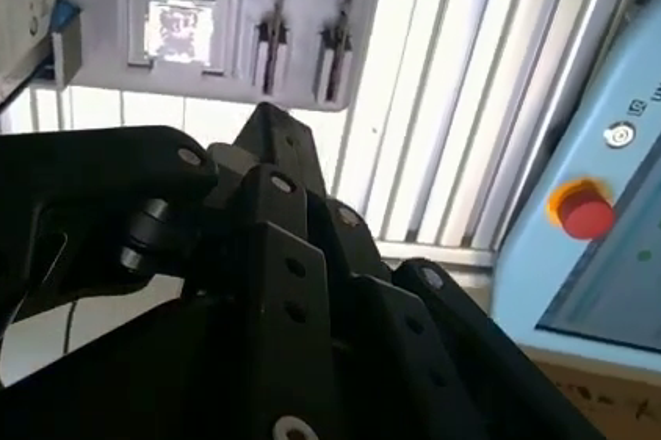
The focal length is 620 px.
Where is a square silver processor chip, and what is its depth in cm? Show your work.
Location: (177, 21)
Edge pixels: (144, 26), (213, 33)
Apparent size = √((213 − 144)² + (33 − 26)²) = 69 px
Actual size ≈ 3.8 cm
Distance from the camera = focal length × actual size ÷ apparent size = 620 × 3.8 ÷ 69 = 34.1 cm
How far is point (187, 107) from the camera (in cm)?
38.2
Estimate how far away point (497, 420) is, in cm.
9.2
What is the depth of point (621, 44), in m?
0.330
